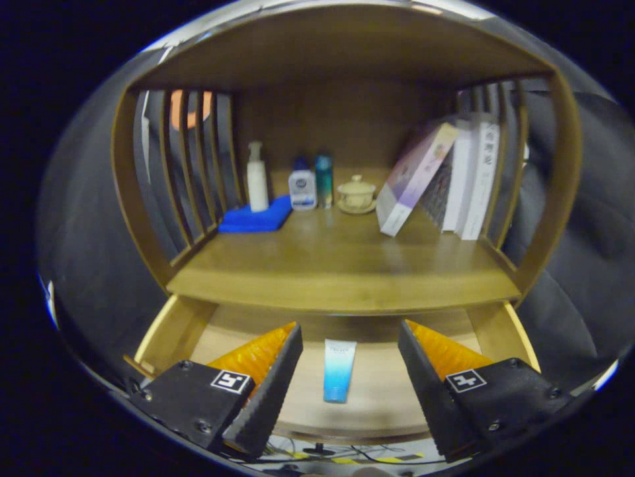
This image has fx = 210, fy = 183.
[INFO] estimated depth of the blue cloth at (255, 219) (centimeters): 43
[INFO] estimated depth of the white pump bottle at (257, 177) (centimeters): 48
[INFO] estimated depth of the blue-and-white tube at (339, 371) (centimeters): 23
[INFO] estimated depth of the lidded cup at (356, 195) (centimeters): 43
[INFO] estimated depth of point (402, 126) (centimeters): 40
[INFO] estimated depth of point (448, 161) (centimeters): 29
